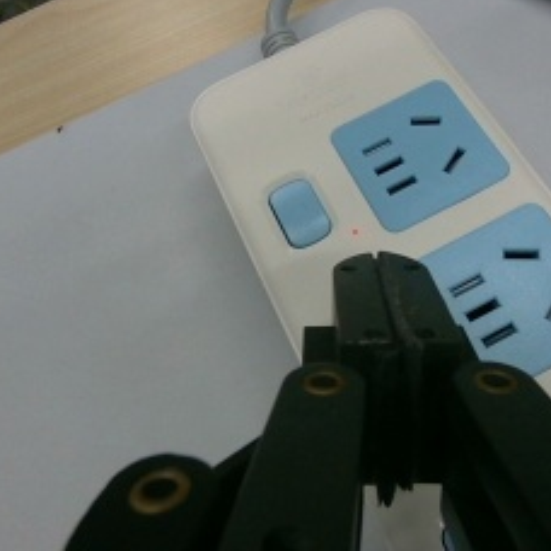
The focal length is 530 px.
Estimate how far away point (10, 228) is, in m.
0.175
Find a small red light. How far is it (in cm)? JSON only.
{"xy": [356, 230], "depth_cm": 12.5}
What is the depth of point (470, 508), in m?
0.069
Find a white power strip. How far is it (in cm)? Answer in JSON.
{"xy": [426, 213], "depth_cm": 12.4}
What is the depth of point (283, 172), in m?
0.135
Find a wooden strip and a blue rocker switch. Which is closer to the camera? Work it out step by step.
Wooden strip: pixel (3, 90), depth ≈ 23.1 cm
Blue rocker switch: pixel (300, 213), depth ≈ 12.9 cm
Comparison: 12.9 < 23.1
Closer to the camera: blue rocker switch
